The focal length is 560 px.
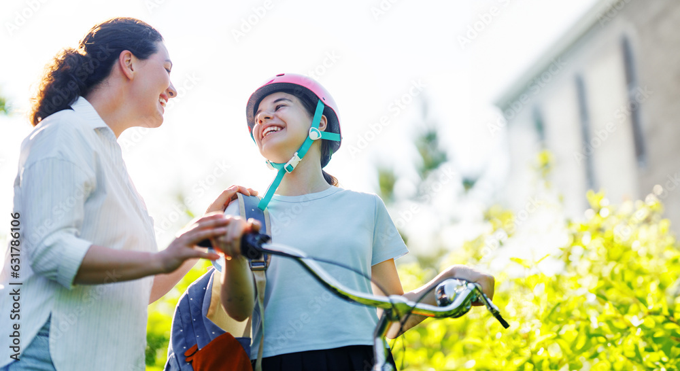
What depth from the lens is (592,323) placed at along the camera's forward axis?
114 inches

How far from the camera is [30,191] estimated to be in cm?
168

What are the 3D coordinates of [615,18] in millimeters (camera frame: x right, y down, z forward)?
(6585, -3997, 13484)

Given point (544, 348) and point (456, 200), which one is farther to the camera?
point (456, 200)

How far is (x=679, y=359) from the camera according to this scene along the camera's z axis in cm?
270

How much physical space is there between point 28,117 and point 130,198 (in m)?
0.54

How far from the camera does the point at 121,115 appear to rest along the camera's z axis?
7.23 feet

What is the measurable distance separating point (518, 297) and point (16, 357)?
8.80 ft

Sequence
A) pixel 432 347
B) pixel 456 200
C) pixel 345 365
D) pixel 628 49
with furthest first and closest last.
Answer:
pixel 456 200, pixel 628 49, pixel 432 347, pixel 345 365

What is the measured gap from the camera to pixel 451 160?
68.9ft

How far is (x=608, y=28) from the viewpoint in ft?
45.2

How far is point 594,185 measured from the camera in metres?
15.4

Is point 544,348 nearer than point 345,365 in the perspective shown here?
No

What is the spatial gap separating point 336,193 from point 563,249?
182 cm

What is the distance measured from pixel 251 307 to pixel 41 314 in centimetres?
70

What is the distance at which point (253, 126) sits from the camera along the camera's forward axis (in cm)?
283

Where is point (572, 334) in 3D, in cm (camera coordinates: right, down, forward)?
(113, 73, 274)

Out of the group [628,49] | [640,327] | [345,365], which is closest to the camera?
[345,365]

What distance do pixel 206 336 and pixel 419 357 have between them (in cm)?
282

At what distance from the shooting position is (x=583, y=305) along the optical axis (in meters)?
3.08

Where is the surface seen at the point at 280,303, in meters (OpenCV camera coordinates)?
(-0.23, 0.46, 2.18)

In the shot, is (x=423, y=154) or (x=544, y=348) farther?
(x=423, y=154)

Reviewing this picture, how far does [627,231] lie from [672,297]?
2.98 ft
